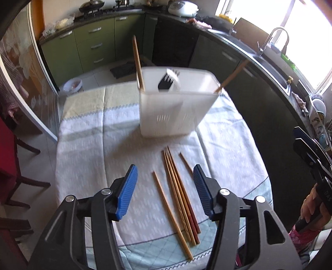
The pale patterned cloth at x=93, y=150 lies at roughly 27 centimeters from the camera.
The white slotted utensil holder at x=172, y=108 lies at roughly 21 centimeters from the camera.
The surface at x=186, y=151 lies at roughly 31 centimeters from the camera.
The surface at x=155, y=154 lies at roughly 29 centimeters from the camera.
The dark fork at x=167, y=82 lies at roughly 22 centimeters from the camera.
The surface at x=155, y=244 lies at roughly 20 centimeters from the camera.
